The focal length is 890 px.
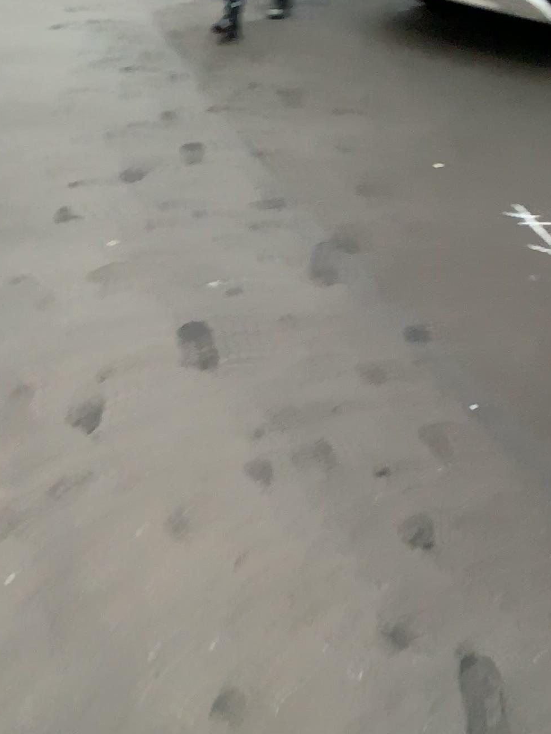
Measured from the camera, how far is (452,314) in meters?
2.53

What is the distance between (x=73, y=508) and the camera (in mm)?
1899

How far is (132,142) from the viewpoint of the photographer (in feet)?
11.6

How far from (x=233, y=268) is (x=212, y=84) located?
1.77m

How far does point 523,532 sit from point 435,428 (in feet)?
1.20

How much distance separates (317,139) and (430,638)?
2471mm

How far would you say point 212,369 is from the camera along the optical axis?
2.31m

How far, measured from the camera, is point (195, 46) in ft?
15.2

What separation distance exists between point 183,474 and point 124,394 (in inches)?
13.2

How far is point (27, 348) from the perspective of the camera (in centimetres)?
237

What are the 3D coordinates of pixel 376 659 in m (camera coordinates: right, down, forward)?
(0.18, 0.51, 1.59)

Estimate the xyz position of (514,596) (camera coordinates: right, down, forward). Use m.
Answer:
(0.45, 0.43, 1.70)

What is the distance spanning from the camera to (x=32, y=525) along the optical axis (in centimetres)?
186

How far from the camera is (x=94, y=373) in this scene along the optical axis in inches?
90.0

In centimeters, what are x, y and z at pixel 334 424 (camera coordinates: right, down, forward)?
(14, 14, 213)

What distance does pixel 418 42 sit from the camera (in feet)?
16.1

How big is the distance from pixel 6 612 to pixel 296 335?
1090 mm

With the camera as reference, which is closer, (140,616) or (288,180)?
(140,616)

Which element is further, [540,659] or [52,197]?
[52,197]

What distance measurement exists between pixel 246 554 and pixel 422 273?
4.15 ft
